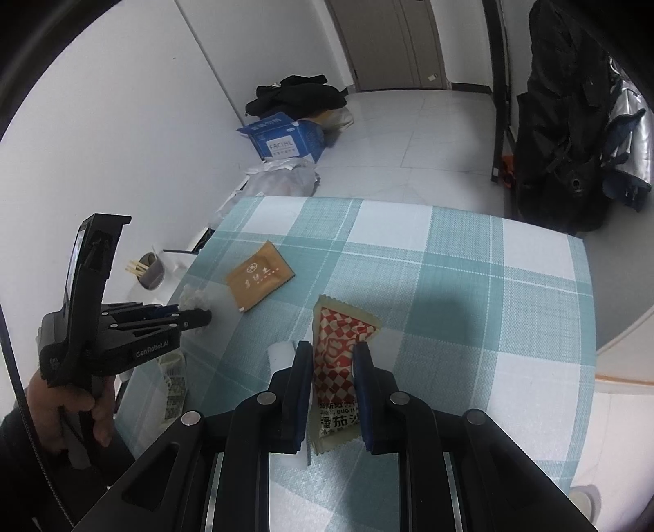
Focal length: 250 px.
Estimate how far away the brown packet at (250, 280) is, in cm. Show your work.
Actual size ≈ 6.5 cm
Opposite edges: (232, 294), (282, 257)
Size in the image = sqrt((282 - 232)^2 + (294 - 257)^2) = 62 px
Distance from the camera = focal length * actual size / size in the image = 250 * 6.5 / 62 = 26.2 cm
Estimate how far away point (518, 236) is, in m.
0.183
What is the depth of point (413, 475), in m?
0.044
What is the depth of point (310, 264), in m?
0.239
